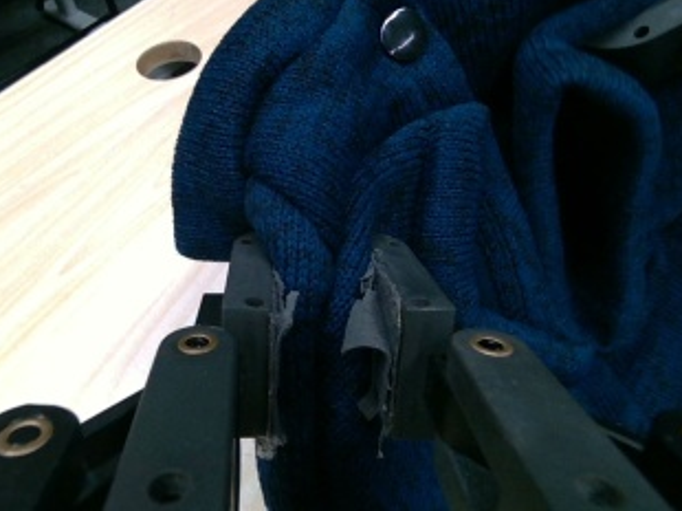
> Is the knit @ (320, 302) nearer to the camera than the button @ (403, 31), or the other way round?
The knit
